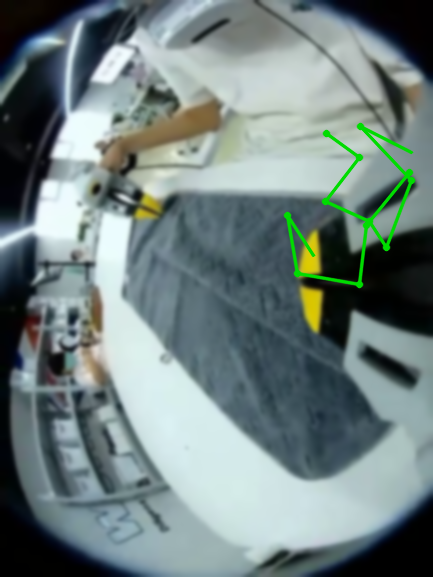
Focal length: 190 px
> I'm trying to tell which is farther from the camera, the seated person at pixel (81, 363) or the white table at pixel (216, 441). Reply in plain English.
Comparing how far the seated person at pixel (81, 363) and the white table at pixel (216, 441) are from the camera, the farther is the seated person.
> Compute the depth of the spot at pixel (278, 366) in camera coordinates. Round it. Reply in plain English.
The distance from the camera to the spot at pixel (278, 366) is 18 centimetres.
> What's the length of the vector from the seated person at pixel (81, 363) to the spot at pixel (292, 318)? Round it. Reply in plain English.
Going straight from the seated person at pixel (81, 363) to the spot at pixel (292, 318) covers 176 centimetres.
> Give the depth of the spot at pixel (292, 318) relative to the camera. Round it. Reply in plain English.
In this image, the depth of the spot at pixel (292, 318) is roughly 17 centimetres.
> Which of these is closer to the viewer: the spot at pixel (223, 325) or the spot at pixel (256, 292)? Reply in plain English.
Measured from the camera, the closer of the spot at pixel (223, 325) and the spot at pixel (256, 292) is the spot at pixel (256, 292).
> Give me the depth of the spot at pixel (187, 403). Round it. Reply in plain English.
Measured from the camera, the spot at pixel (187, 403) is 32 centimetres away.
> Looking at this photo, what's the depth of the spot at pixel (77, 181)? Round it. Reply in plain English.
The photo places the spot at pixel (77, 181) at a depth of 24 centimetres.
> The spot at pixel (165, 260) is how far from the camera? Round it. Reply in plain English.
The distance between the lens and the spot at pixel (165, 260) is 38 centimetres.
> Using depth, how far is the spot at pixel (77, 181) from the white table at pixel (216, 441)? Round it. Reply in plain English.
Taking depth into account, the spot at pixel (77, 181) and the white table at pixel (216, 441) are 53 centimetres apart.
